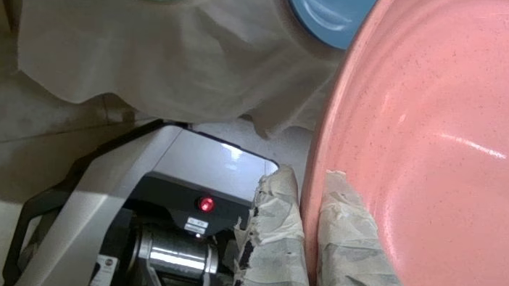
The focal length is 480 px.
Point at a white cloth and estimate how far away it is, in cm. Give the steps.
Position in the image: (208, 56)
Edges: (18, 41), (317, 41)
Size in the image = 317 − 18 = 299 px
Physical size ≈ 40.5 cm
Distance from the camera = focal length × physical size ÷ size in the image = 480 × 40.5 ÷ 299 = 65.0 cm
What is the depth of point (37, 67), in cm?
67.4
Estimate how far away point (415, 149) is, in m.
0.16
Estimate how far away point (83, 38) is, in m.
0.61
